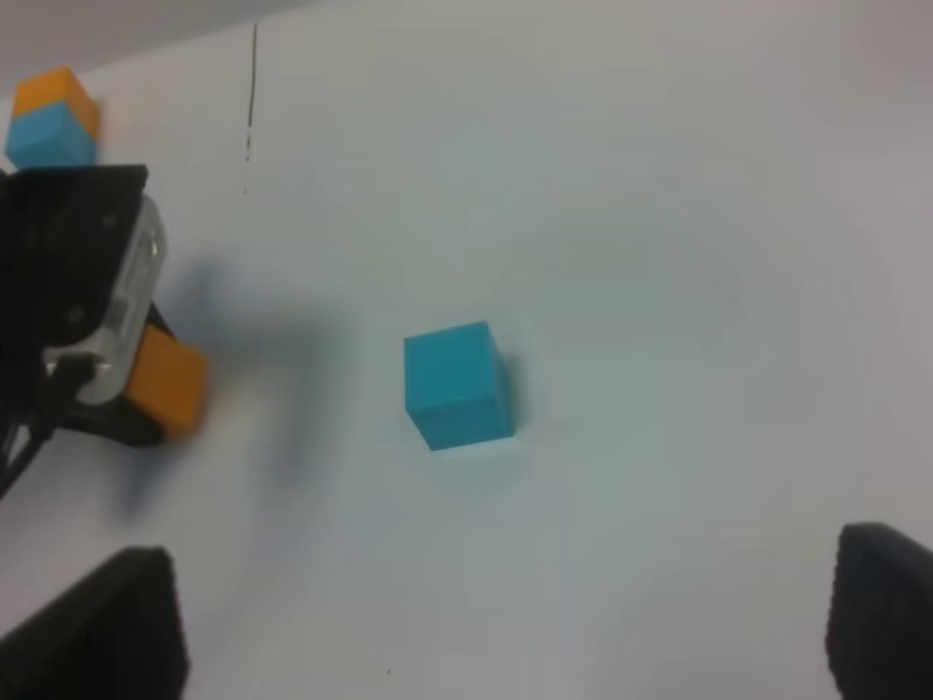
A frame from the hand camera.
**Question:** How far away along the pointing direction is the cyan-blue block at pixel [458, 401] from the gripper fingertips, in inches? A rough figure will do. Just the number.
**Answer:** 9

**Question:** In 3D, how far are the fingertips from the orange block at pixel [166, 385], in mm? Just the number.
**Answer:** 323

